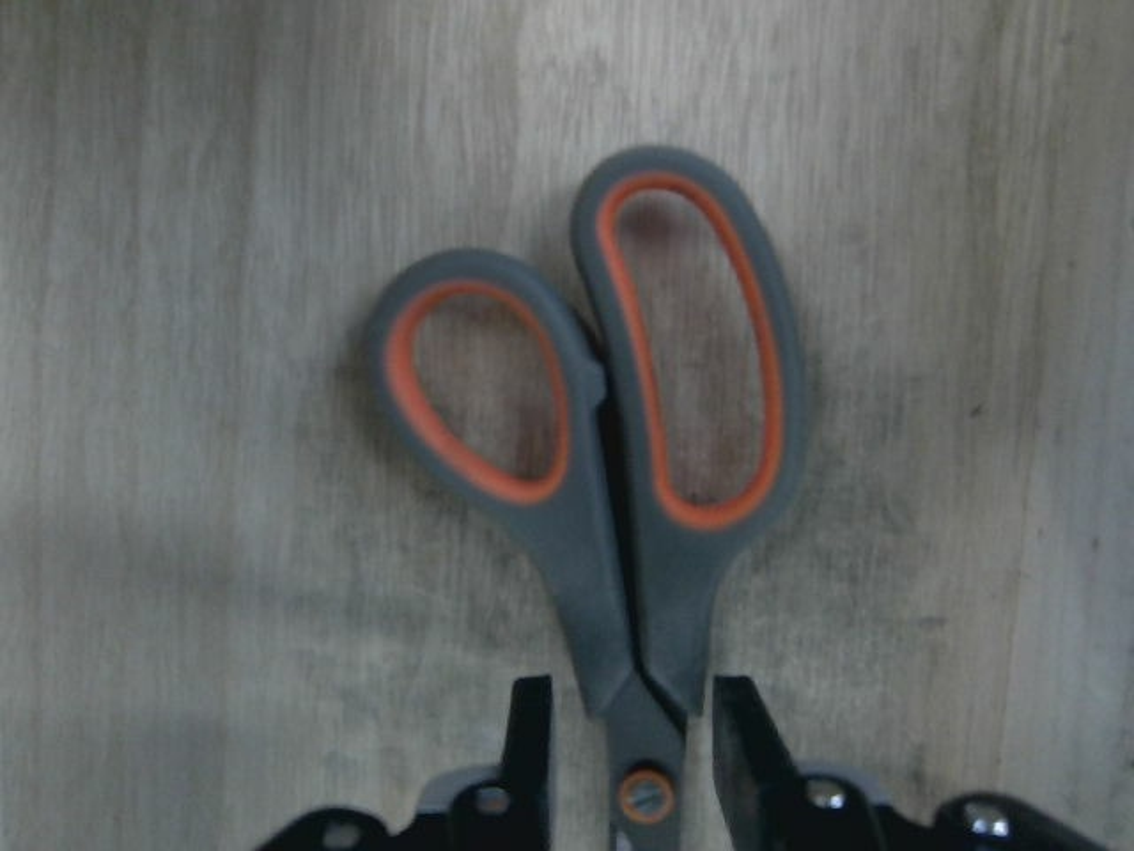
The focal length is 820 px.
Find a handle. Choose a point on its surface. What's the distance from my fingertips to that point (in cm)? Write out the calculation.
Where the fingertips would meet: pixel (631, 724), depth ≈ 16.0 cm
Handle: pixel (686, 541), depth ≈ 15.4 cm
Forward = object depth − fingertip depth = 15.4 − 16.0 = -0.6 cm
Right of the fingertips ≈ 1.0 cm
Down from the fingertips ≈ -3.7 cm
Total distance = √(forward² + right² + down²) = √((-0.6)² + 1.0² + (-3.7)²) = 3.9 cm
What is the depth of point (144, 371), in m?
0.166
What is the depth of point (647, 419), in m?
0.153
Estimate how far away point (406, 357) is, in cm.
15.9
